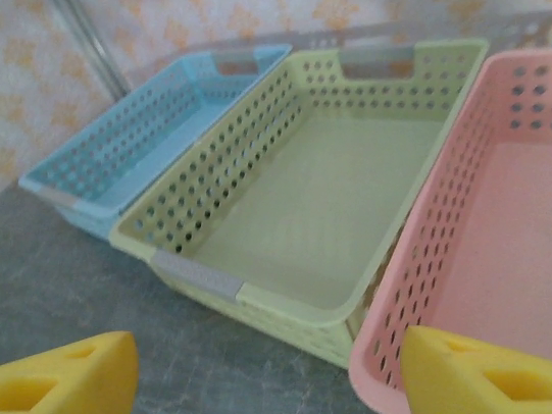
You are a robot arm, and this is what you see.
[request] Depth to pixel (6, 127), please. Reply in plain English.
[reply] 25.8 in from the camera.
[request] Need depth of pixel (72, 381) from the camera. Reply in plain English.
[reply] 2.7 in.
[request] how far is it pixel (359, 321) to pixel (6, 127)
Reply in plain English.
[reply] About 27.5 in.
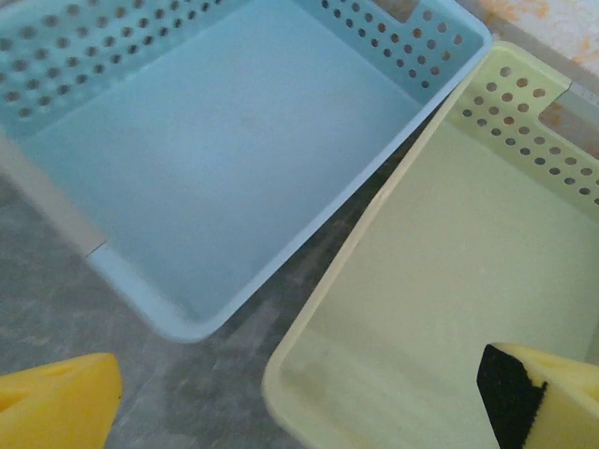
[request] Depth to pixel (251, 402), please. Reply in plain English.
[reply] 9.1 in from the camera.
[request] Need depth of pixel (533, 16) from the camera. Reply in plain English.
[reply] 10.6 in.
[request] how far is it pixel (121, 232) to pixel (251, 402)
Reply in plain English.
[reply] About 5.6 in.
